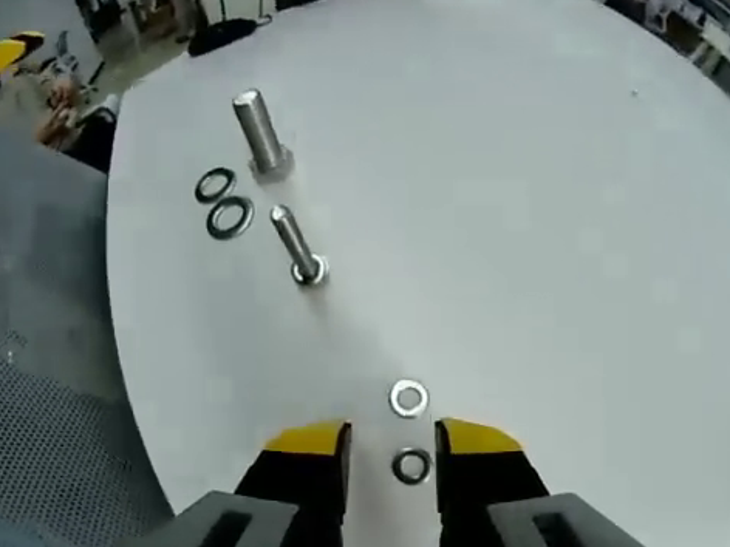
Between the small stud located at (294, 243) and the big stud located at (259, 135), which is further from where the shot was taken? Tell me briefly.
The more distant is the big stud.

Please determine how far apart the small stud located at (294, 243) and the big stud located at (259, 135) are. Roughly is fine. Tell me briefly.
roughly 9 centimeters

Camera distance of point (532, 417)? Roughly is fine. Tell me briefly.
Estimated at 14 centimeters.

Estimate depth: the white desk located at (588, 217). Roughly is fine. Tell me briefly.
Close to 19 centimeters.

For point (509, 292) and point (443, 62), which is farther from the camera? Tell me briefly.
The farther one is point (443, 62).

